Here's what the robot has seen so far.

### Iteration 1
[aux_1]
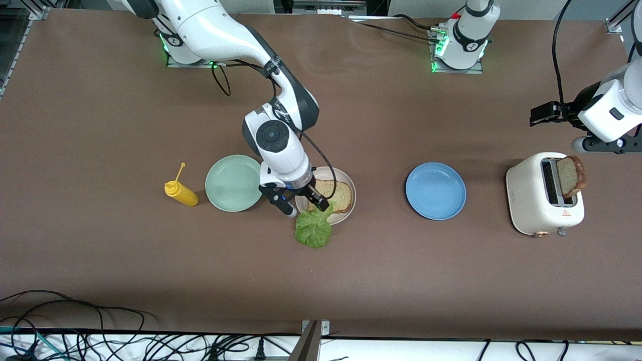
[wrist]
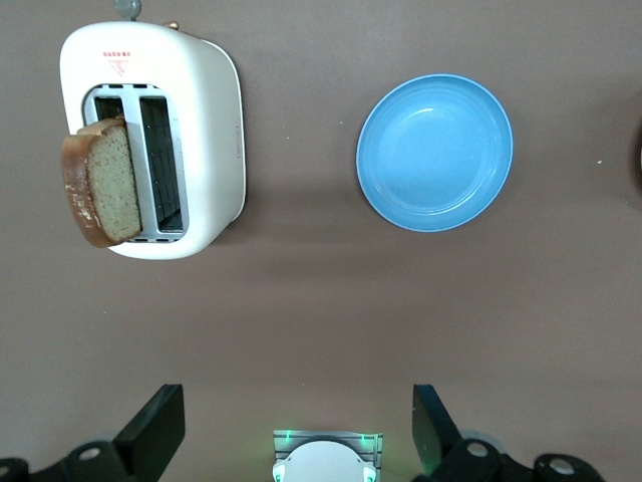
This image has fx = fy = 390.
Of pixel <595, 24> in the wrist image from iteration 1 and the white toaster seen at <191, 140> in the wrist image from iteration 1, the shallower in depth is the white toaster seen at <191, 140> in the wrist image from iteration 1.
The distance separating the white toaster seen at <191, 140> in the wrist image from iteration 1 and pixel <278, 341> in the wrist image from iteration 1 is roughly 14.4 inches.

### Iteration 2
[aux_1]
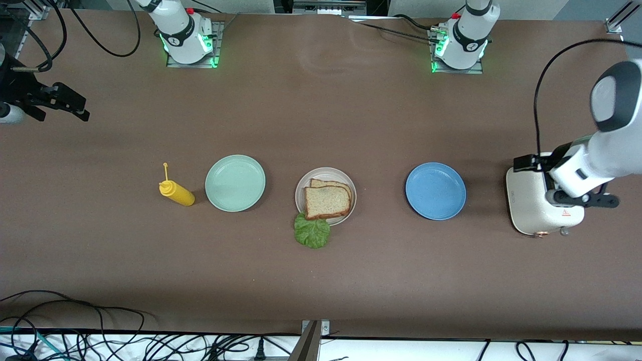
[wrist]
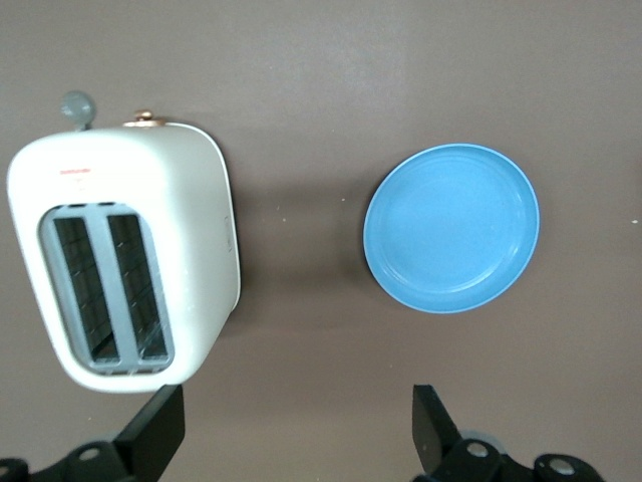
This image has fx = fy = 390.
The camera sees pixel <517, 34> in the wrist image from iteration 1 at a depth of 18.2 inches.
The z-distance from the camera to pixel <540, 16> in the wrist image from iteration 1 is 18.0 inches.
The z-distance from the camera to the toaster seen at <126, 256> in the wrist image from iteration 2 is 12.3 inches.
